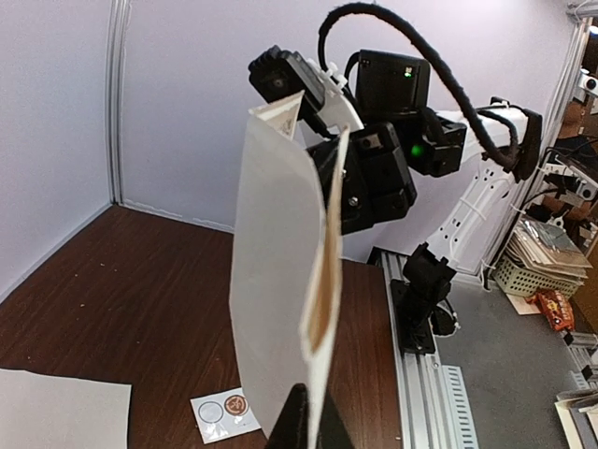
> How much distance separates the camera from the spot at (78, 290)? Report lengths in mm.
461 mm
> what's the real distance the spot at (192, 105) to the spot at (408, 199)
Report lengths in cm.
59.7 cm
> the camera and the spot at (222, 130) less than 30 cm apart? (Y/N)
N
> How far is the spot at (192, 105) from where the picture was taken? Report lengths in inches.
25.2 in
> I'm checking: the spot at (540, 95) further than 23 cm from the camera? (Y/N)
Y
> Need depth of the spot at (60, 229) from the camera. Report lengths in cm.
55.6 cm
